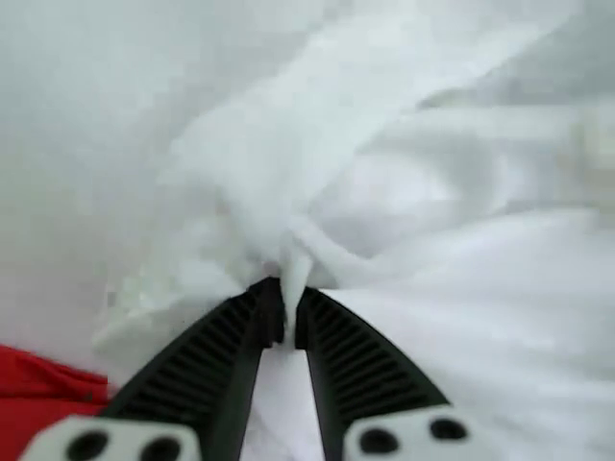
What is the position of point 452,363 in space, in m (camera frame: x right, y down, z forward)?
(0.055, 0.051, 0.166)

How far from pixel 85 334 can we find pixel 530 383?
0.165m

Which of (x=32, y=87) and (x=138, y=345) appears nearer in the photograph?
(x=32, y=87)

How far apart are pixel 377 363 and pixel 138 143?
8.8 cm

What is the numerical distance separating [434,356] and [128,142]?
0.129m

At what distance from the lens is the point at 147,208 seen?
13.3 centimetres

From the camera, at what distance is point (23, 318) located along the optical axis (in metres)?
0.149

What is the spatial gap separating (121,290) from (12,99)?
65 mm

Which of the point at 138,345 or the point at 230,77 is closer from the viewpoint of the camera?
the point at 230,77

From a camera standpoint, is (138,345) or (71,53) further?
(138,345)

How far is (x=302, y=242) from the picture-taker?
0.148 m

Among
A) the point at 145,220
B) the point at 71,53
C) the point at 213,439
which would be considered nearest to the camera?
the point at 213,439

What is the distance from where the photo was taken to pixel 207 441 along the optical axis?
0.262 feet

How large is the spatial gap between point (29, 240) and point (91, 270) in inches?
0.81

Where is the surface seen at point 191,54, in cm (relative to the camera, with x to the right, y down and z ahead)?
(-3.0, -4.6, 11.4)

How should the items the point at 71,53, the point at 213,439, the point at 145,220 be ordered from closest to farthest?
the point at 213,439, the point at 71,53, the point at 145,220

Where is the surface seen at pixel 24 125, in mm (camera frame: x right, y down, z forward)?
(-79, -29, 122)

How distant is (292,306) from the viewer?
144mm

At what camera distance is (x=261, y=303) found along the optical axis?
0.128 metres

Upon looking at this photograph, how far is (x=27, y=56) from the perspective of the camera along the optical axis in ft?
0.374

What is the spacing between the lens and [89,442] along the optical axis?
7.6 centimetres

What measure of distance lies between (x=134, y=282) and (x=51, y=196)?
3.6 centimetres

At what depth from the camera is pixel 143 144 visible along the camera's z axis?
12.4 centimetres
